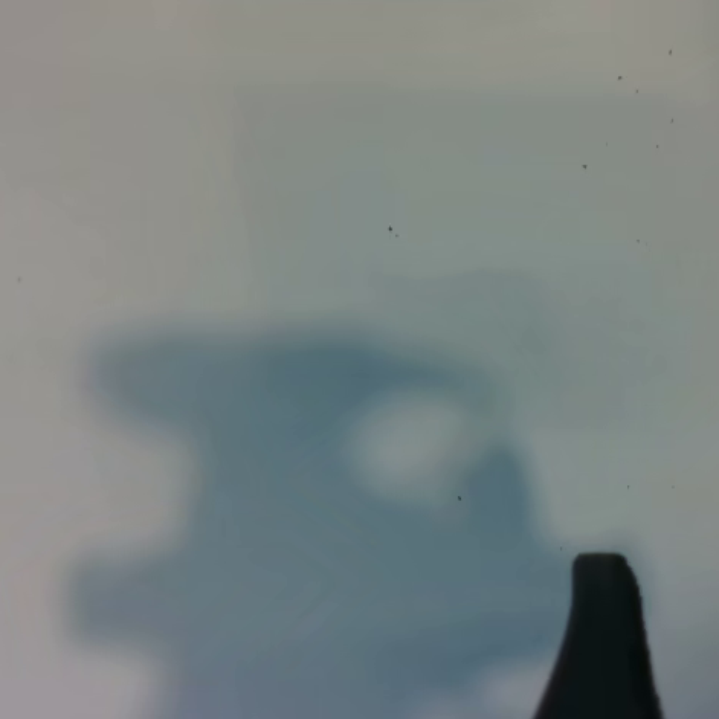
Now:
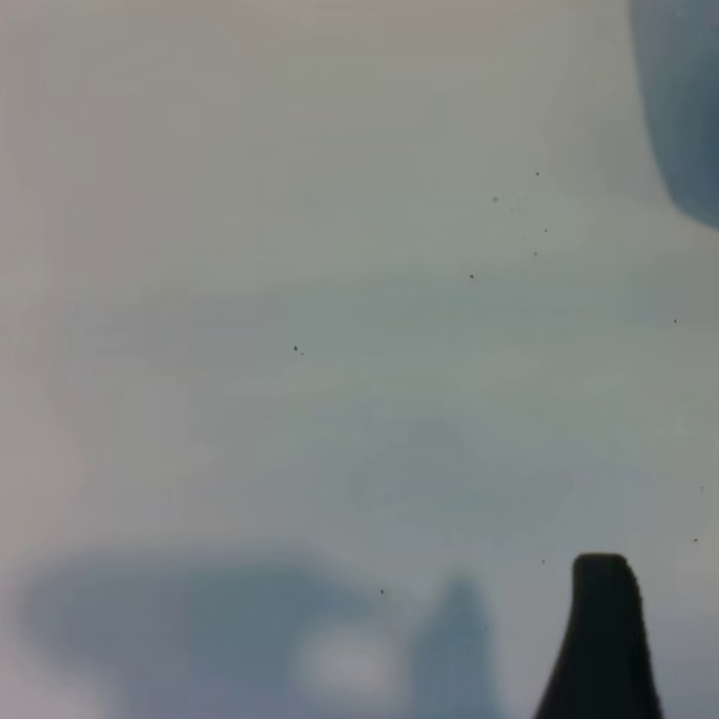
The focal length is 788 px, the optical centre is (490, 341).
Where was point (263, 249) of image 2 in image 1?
[339, 154]
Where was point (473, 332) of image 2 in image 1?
[552, 271]
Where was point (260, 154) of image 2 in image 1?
[344, 44]
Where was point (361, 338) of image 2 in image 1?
[433, 264]
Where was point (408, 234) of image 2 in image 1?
[494, 153]
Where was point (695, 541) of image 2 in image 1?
out of view
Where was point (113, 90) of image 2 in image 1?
out of view
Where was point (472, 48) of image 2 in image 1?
out of view
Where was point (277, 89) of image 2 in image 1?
out of view
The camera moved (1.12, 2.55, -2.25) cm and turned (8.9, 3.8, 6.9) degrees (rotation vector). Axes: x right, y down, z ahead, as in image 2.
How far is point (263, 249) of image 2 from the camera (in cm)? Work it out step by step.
In image 1: (339, 154)
Lens distortion: small
Without the rotation = (339, 154) rotated by (-8.9, -3.8, -6.9) degrees = (274, 300)
Shift in y = 300 − 249 = 51 px
Pixels from centre = 300 − 341 = -41 px
Depth = (focal length × move down − pixels from centre × move ahead) / shift = (788 × 2.55 − (-41) × (-2.25)) / 51 = (2009.4 − 92.25) / 51 = 1917.15 / 51 = 37.6 cm
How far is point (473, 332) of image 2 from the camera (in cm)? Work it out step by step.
In image 1: (552, 271)
Lens distortion: small
Without the rotation = (552, 271) rotated by (-8.9, -3.8, -6.9) degrees = (498, 390)
Shift in y = 390 − 332 = 58 px
Pixels from centre = 390 − 341 = 49 px
Depth = (focal length × move down − pixels from centre × move ahead) / shift = (788 × 2.55 − 49 × (-2.25)) / 58 = (2009.4 − (-110.25)) / 58 = 2119.65 / 58 = 36.5 cm
